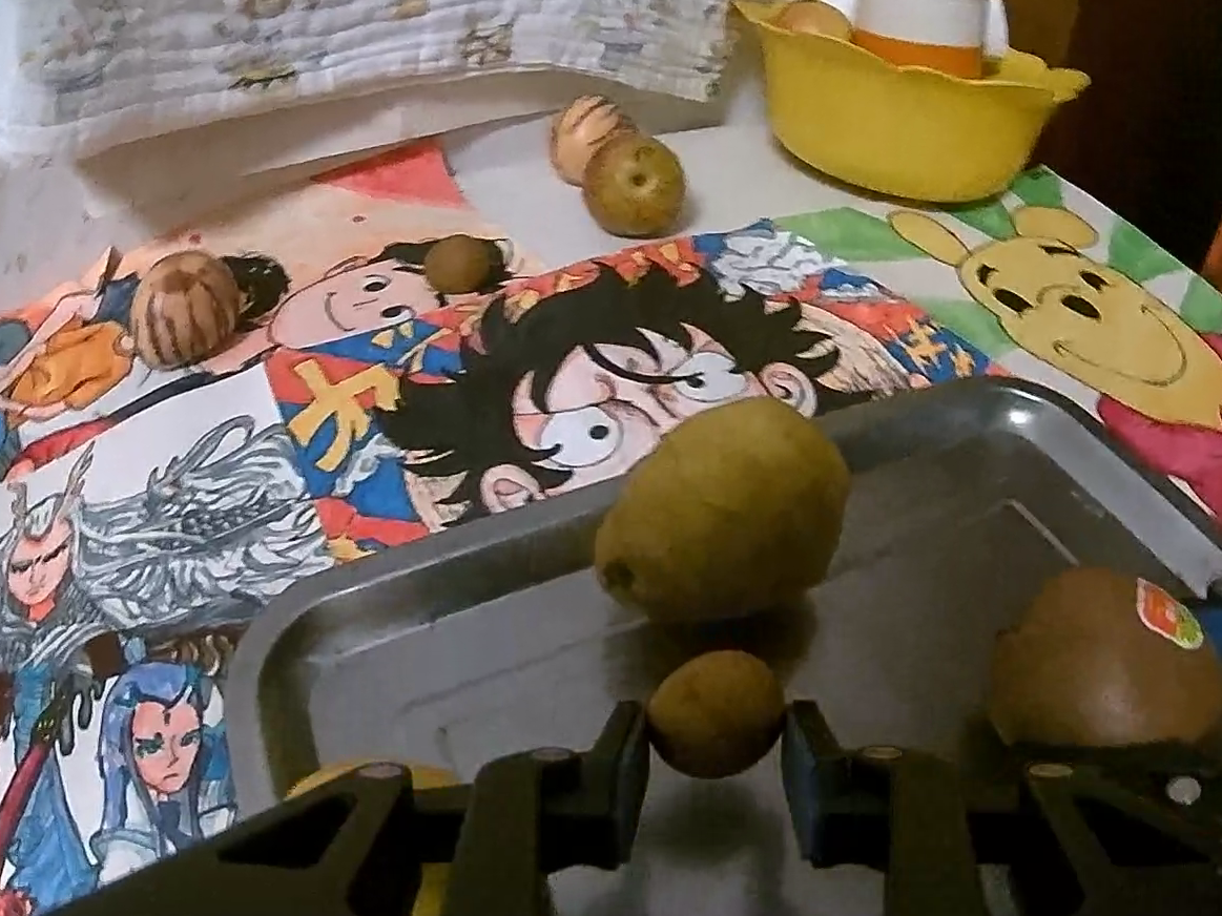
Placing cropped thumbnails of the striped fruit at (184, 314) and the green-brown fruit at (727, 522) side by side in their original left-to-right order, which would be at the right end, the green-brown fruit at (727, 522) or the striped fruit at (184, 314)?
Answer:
the green-brown fruit
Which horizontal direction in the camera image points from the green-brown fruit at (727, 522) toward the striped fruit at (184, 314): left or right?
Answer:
left
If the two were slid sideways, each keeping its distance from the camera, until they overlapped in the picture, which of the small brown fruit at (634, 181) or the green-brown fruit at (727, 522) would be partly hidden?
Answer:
the small brown fruit
